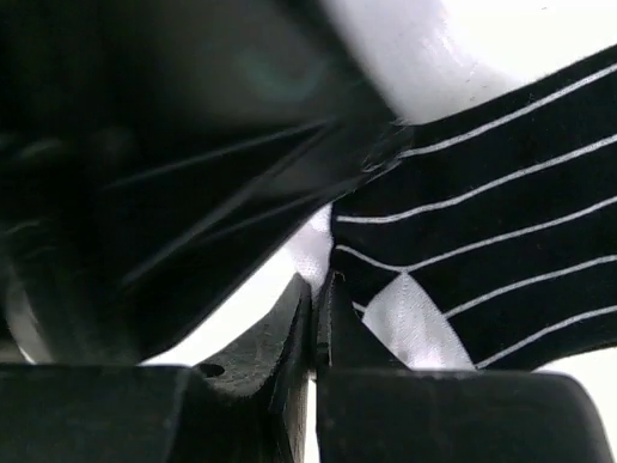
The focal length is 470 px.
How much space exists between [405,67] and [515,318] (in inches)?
3.18

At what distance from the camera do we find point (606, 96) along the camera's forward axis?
11.5 centimetres

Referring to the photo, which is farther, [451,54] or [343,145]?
[451,54]

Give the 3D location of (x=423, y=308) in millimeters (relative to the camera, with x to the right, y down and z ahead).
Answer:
(38, 25, 152)

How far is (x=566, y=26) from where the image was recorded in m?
0.11

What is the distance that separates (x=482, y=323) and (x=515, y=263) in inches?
0.84

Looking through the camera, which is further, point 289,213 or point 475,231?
point 475,231

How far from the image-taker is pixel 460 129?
130 mm

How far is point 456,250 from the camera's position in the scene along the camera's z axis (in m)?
0.14

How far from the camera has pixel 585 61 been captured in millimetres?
115

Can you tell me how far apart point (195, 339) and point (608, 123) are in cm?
16.3

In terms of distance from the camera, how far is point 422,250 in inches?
5.72

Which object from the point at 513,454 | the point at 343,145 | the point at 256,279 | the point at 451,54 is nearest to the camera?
the point at 513,454

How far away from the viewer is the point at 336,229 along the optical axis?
0.502 feet

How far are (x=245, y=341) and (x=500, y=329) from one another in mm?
86

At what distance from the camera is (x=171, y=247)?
3.37 inches

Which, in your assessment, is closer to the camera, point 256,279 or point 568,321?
point 568,321

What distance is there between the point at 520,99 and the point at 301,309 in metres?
0.08

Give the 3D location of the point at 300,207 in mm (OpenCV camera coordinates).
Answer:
(-2, -5, 105)

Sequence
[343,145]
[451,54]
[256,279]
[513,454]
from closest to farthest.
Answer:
[513,454] → [343,145] → [451,54] → [256,279]

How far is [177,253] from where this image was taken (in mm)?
86

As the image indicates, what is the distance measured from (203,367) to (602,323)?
113mm

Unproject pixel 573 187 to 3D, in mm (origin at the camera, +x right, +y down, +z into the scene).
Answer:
(72, -12, 123)
